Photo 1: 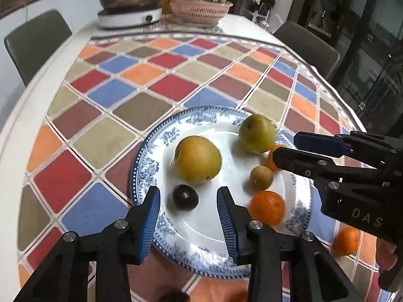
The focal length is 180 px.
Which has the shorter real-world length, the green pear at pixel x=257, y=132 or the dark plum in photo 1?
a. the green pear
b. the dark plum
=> b
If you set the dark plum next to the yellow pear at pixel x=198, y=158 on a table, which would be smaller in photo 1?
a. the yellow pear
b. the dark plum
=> b
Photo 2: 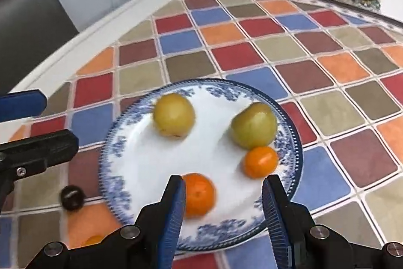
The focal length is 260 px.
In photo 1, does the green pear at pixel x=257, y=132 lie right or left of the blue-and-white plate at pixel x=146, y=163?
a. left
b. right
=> b
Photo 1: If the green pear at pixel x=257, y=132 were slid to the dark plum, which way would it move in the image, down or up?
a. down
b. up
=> a
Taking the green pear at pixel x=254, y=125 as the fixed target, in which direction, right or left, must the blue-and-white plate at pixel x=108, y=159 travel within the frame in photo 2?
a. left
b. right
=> b
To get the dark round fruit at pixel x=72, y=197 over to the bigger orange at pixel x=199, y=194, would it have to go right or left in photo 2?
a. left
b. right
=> b
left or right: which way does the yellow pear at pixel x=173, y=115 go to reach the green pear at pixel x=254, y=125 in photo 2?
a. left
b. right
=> b
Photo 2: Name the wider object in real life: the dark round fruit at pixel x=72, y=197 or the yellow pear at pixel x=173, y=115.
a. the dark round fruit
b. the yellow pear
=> b
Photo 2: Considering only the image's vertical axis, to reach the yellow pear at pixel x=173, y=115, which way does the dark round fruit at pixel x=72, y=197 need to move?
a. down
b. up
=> b
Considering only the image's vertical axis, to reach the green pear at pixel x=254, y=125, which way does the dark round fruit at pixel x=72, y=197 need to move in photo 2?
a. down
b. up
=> b
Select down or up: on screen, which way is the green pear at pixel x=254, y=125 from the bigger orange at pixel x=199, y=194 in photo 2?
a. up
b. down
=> a
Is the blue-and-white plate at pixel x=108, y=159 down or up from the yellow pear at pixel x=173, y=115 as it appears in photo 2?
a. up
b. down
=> b
